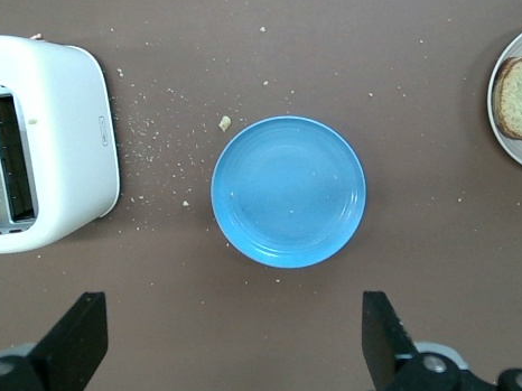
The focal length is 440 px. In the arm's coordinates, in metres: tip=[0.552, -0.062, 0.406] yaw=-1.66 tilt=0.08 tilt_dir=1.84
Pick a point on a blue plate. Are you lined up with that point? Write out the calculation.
Blue plate: at (288, 192)
Going straight down, the gripper lands at: (278, 148)
Offset right in the image: about 0.011 m
Offset up in the image: about -0.058 m
Image right, in the arm's axes = (cos(yaw), sin(yaw)) = (cos(-1.66), sin(-1.66)) = (-0.089, -0.996)
Image up, in the arm's axes = (-sin(yaw), cos(yaw)) = (0.996, -0.089)
Move = offset right * image right + offset up * image up = 0.011 * (-0.089, -0.996) + (-0.058) * (0.996, -0.089) = (-0.059, -0.006) m
New position = tip + move = (0.552, -0.062) + (-0.059, -0.006) = (0.493, -0.068) m
Distance to move = sqrt((-0.059)^2 + (-0.006)^2) = 0.059 m
Lined up (within 0.02 m)? 0.059 >= 0.02, so no
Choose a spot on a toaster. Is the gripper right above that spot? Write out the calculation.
Toaster: at (19, 158)
Going straight down, the gripper lands at: (278, 148)
Offset right in the image: about -0.259 m
Offset up in the image: about 0.014 m (measured parallel to the ground, though from here the point appears below the landing spot)
Image right, in the arm's axes = (cos(yaw), sin(yaw)) = (cos(-1.66), sin(-1.66)) = (-0.089, -0.996)
Image up, in the arm's axes = (-sin(yaw), cos(yaw)) = (0.996, -0.089)
Move = offset right * image right + offset up * image up = -0.259 * (-0.089, -0.996) + 0.014 * (0.996, -0.089) = (0.037, 0.257) m
New position = tip + move = (0.552, -0.062) + (0.037, 0.257) = (0.589, 0.195) m
Distance to move = sqrt(0.037^2 + 0.257^2) = 0.260 m
Lined up (within 0.02 m)? 0.260 >= 0.02, so no
